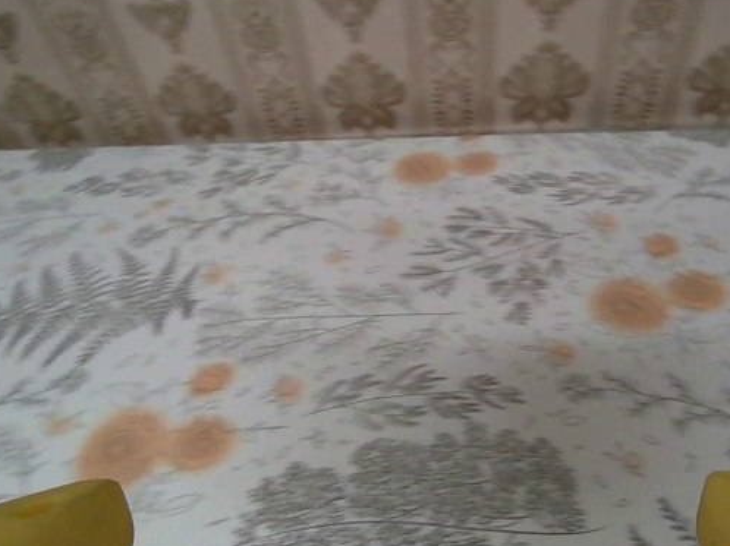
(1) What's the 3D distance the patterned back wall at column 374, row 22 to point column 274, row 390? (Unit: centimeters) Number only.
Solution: 27.2
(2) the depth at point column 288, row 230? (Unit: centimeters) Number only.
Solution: 39.8
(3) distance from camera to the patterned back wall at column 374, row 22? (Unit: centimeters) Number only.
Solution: 41.7
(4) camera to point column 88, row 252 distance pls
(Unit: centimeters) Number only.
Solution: 41.3
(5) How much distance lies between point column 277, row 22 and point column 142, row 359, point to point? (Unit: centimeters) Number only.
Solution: 25.9
